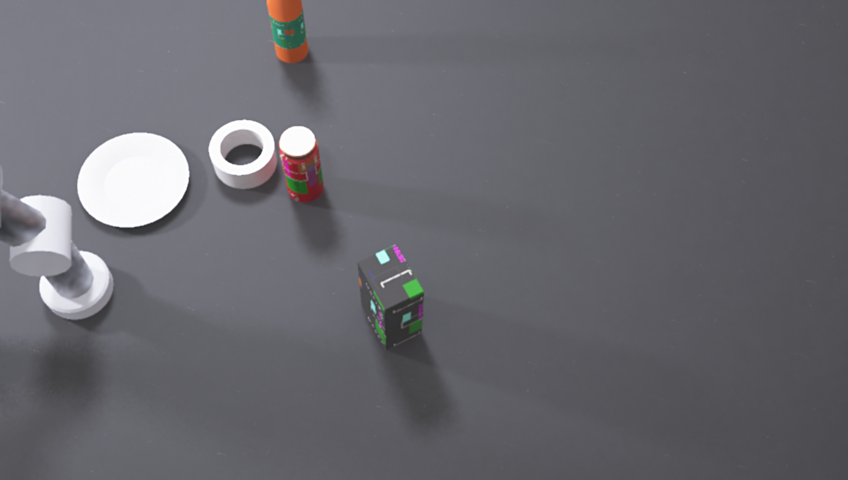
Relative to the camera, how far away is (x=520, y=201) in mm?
1632

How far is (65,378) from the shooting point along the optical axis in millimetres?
1468

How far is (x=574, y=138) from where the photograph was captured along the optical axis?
5.558ft

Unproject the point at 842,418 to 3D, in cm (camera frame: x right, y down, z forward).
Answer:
(64.9, 27.7, 146.5)

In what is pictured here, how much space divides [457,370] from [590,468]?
25.0 centimetres

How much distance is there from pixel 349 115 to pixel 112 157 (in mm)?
420

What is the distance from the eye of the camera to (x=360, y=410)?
1.455 meters

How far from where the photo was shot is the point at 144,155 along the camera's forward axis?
1652 millimetres

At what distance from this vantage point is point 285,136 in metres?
1.505

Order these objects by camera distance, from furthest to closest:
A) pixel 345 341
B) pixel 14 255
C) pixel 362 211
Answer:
pixel 362 211
pixel 345 341
pixel 14 255

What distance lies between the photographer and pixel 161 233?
5.211 ft

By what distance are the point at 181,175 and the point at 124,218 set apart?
0.394ft

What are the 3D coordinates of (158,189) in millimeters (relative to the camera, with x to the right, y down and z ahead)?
(-456, -87, 1623)

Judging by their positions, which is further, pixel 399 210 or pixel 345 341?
pixel 399 210

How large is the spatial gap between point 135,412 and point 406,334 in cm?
43.1

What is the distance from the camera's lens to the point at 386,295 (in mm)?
1368

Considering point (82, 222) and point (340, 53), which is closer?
point (82, 222)
